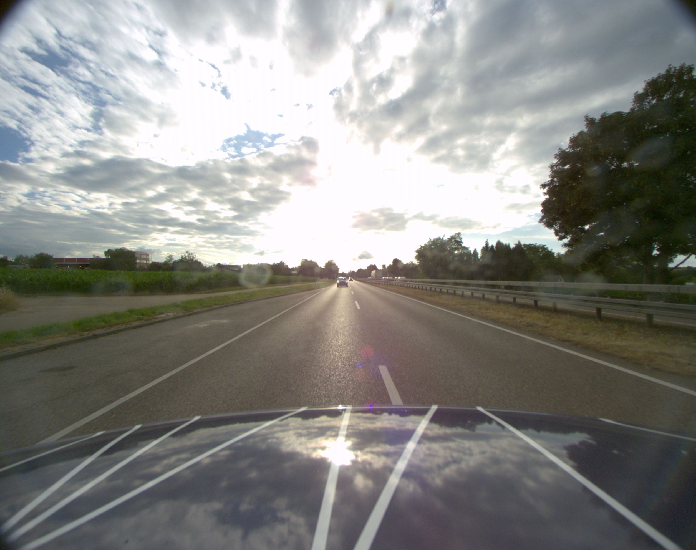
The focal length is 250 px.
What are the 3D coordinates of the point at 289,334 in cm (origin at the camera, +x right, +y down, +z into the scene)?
(-175, 179, 762)

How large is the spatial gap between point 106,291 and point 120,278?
157 inches

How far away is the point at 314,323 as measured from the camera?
927 cm

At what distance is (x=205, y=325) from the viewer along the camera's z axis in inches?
363

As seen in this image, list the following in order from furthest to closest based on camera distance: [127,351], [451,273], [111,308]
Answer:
[451,273] > [111,308] > [127,351]

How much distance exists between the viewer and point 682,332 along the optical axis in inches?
249

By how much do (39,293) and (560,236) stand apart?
39214 millimetres

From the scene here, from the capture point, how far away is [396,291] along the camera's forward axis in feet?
80.0

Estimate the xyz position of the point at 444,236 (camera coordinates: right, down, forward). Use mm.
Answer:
(20406, -8086, 53050)

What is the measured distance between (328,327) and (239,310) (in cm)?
693

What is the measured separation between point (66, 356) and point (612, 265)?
3148 centimetres

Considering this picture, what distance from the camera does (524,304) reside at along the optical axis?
12539 mm

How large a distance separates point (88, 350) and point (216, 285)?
67.9 ft

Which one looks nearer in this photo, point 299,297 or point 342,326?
point 342,326

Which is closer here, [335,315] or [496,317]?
[496,317]

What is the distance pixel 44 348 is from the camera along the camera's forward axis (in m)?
5.83

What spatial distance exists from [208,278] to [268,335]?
21.4m

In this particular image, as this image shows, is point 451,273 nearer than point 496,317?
No

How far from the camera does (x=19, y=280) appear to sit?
16732 millimetres

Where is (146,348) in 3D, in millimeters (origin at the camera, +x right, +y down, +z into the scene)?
(-5049, 1842, 6345)

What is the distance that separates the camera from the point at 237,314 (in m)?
12.1

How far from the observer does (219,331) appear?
836 cm

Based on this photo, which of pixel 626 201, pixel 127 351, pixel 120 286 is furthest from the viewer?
pixel 120 286
